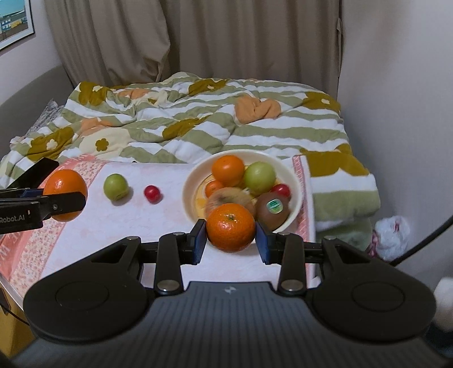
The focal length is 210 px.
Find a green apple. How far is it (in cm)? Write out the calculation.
Location: (260, 174)
Endpoints: (244, 182), (275, 172)
Size in pixels = √((275 - 244)² + (182 - 172)²) = 33 px
Actual size ≈ 5.5 cm
Distance = focal length · actual size / size in pixels = 210 · 5.5 / 33 = 35.0 cm
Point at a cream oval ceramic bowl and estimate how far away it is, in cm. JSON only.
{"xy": [286, 177], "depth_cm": 37.1}
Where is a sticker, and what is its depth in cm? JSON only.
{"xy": [274, 206], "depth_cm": 30.0}
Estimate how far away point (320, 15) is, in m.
0.931
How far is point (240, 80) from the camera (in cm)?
125.6
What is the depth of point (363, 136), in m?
0.883
